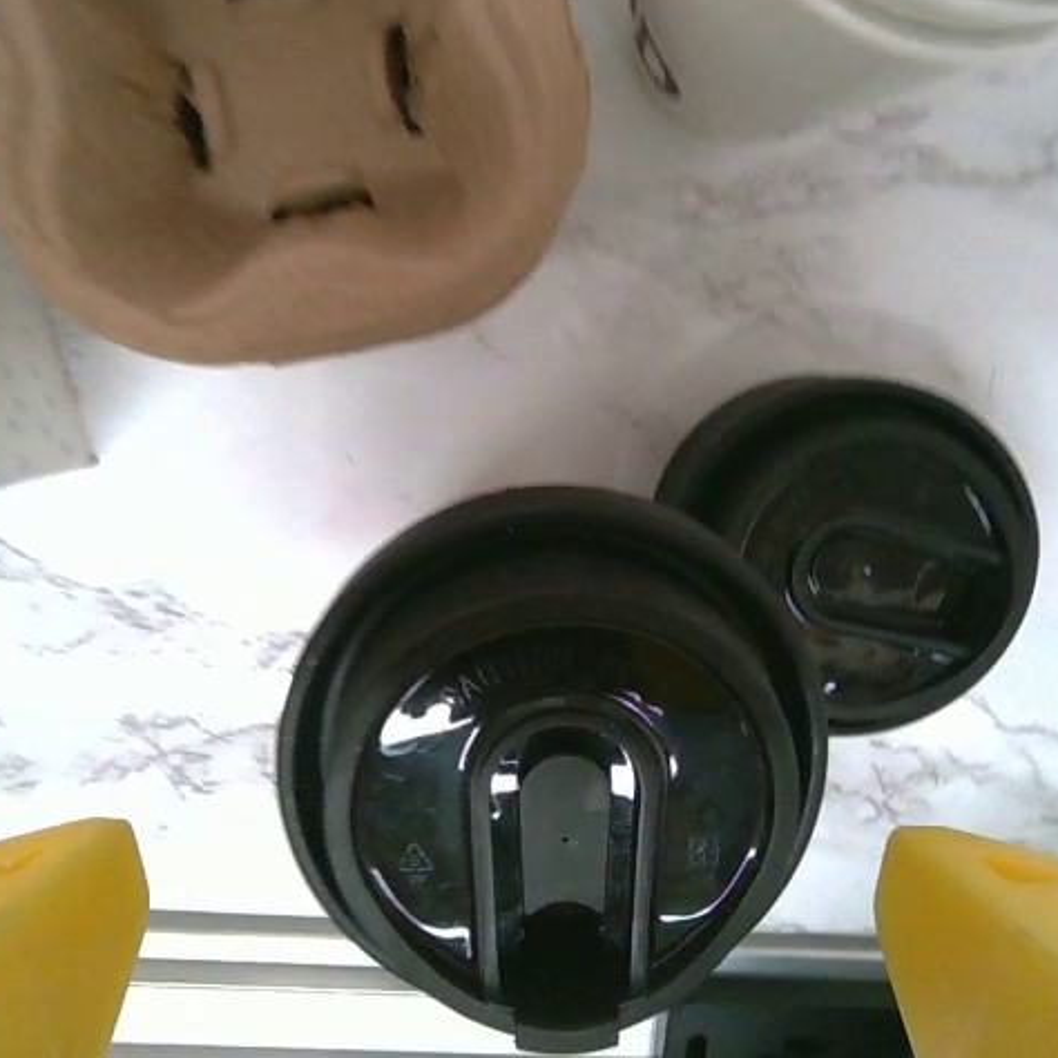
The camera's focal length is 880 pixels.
If the photo were rotated 180 degrees, which side would the brown pulp cup carrier end up on, left or right? Right
If the brown pulp cup carrier is struck on the side facing away from the black lid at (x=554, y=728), which way does it get knocked from the camera's view, left or right? Right
In a nearest-first ordering of the black lid and the brown pulp cup carrier by distance from the camera, would placing the brown pulp cup carrier first be wrong or correct? Wrong
Would the brown pulp cup carrier take up less of the picture if it were relocated to the black lid's position? No
Taking the top-left corner as the origin, which would have the minimum y pixel coordinate, the brown pulp cup carrier or the black lid? The brown pulp cup carrier
